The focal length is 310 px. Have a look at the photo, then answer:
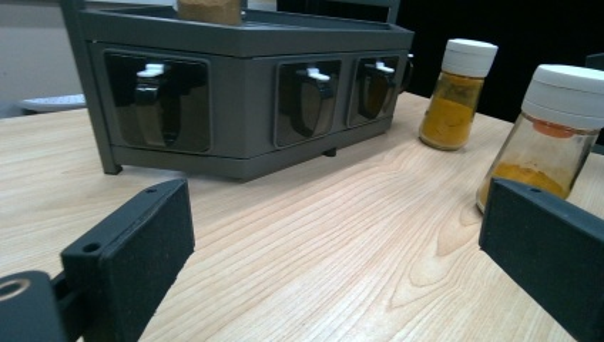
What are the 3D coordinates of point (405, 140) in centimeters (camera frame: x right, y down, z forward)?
(15.3, -4.6, 45.9)

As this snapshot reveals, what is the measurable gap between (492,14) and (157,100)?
38.99 inches

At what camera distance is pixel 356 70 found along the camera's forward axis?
0.354m

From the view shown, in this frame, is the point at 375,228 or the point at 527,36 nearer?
the point at 375,228

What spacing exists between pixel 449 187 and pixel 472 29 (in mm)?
821

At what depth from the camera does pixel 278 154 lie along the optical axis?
32.8 centimetres

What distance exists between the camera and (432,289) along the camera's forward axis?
0.203 meters

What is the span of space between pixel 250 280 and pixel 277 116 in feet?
0.539

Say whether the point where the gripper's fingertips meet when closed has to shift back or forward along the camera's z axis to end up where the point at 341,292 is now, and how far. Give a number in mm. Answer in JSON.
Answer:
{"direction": "forward", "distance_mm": 79}

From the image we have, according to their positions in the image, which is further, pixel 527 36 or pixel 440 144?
pixel 527 36

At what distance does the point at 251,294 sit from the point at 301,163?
0.190 metres

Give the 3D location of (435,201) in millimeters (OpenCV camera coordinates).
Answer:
(132, 30, 307)

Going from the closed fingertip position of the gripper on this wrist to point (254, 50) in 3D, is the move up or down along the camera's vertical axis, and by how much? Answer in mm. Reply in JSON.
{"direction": "up", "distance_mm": 110}

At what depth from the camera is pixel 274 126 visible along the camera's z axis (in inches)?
12.10

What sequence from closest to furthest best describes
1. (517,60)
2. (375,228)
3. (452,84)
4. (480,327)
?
(480,327) < (375,228) < (452,84) < (517,60)

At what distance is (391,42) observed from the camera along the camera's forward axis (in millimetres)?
369

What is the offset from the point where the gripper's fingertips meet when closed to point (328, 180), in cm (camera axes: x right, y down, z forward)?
(1.8, 0.2, 20.9)

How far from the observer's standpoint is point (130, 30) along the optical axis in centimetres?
25.5

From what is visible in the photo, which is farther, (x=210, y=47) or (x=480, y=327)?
(x=210, y=47)

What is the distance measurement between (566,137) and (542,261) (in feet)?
0.765

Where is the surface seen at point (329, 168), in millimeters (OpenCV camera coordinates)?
(31, -3, 347)

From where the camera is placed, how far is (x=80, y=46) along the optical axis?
10.34 inches

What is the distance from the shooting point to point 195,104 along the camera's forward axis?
27.8 cm

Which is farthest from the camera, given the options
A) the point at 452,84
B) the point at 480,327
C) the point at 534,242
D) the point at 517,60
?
the point at 517,60

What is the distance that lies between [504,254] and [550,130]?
0.222 m

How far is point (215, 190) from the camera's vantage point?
0.939ft

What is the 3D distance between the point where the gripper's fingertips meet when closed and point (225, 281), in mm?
114
